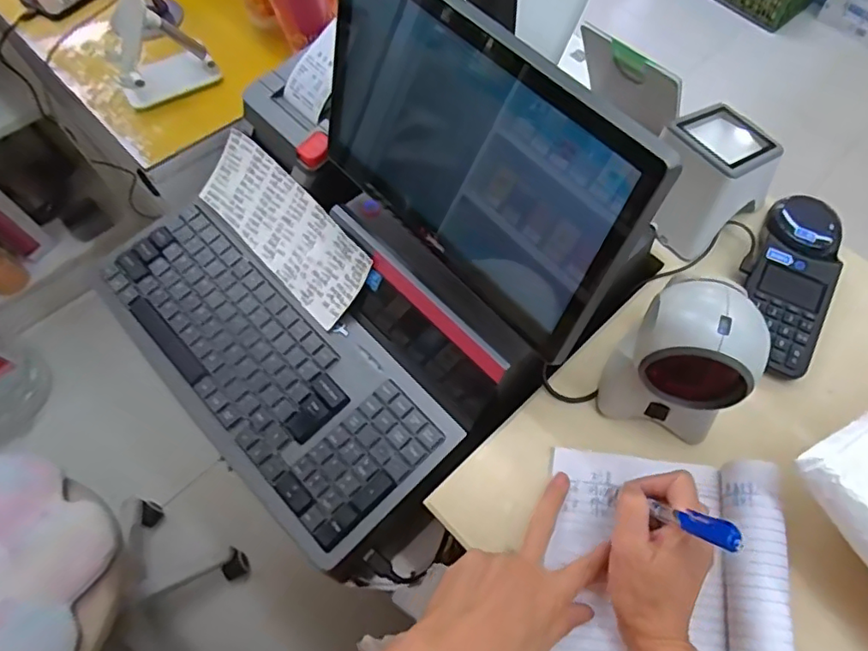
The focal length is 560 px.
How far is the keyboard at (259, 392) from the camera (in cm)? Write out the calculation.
Edges: (132, 240), (394, 509)
Real size ≈ 35.2 cm
Size in the image = √((394 - 132)² + (509 - 240)²) = 376 px
Distance = focal length · real size / size in the image = 560 · 35.2 / 376 = 52.4 cm
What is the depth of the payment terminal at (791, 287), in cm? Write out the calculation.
Edges: (826, 203), (767, 371)
Real size ≈ 17.9 cm
Size in the image = √((826 - 767)² + (371 - 203)²) = 178 px
Distance = focal length · real size / size in the image = 560 · 17.9 / 178 = 56.3 cm
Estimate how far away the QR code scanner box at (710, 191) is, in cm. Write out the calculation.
Edges: (695, 111), (695, 258)
Real size ≈ 14.5 cm
Size in the image = 258 - 111 = 147 px
Distance = focal length · real size / size in the image = 560 · 14.5 / 147 = 55.2 cm
